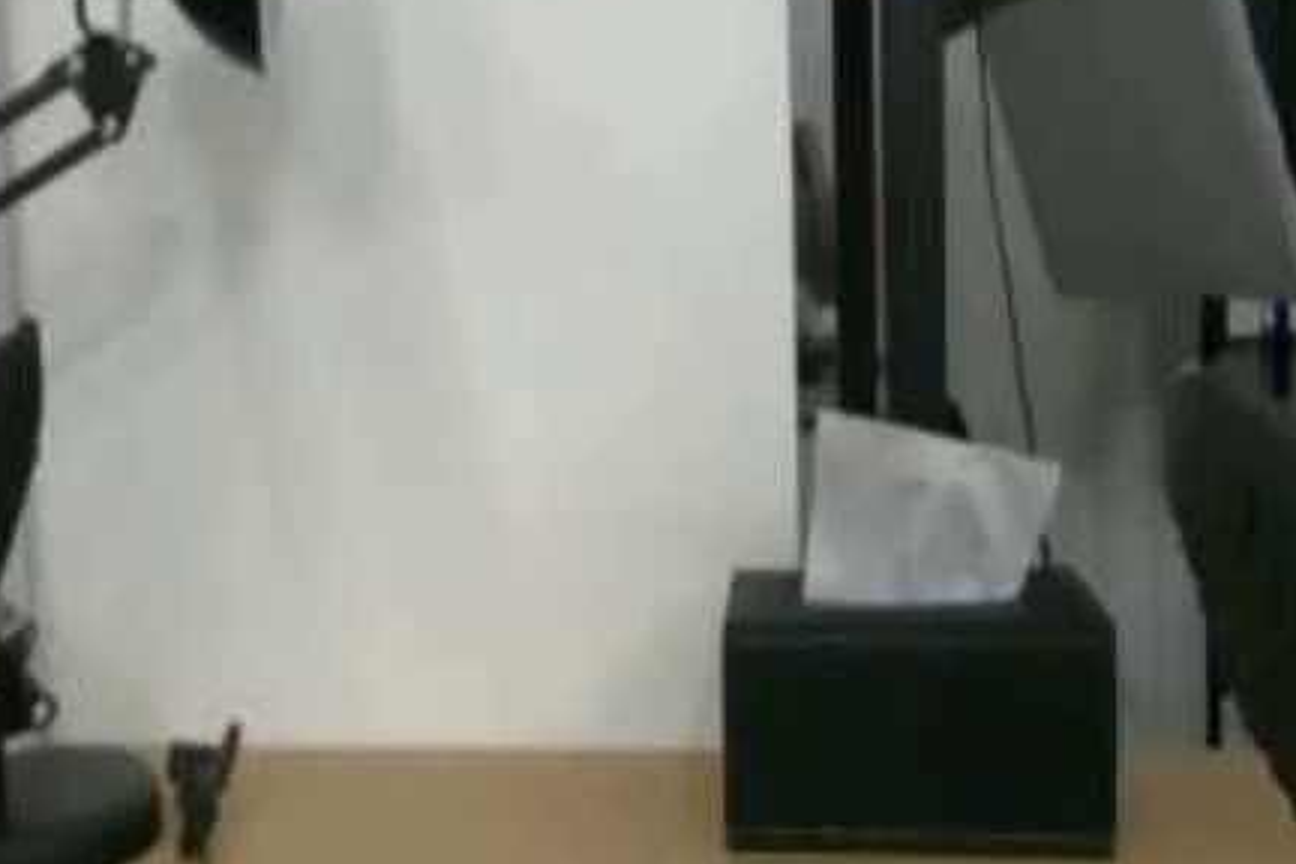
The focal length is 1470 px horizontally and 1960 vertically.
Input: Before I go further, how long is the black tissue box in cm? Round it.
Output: about 20 centimeters
